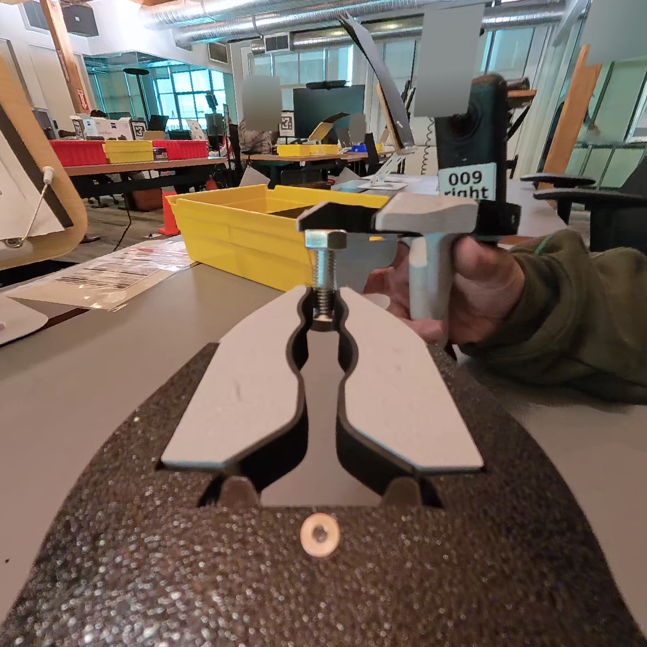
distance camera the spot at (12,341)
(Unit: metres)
0.322
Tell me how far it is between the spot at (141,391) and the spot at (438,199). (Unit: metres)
0.258
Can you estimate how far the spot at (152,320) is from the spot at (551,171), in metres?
4.049
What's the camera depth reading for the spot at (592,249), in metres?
0.863
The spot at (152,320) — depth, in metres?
0.360
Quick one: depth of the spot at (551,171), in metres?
3.170
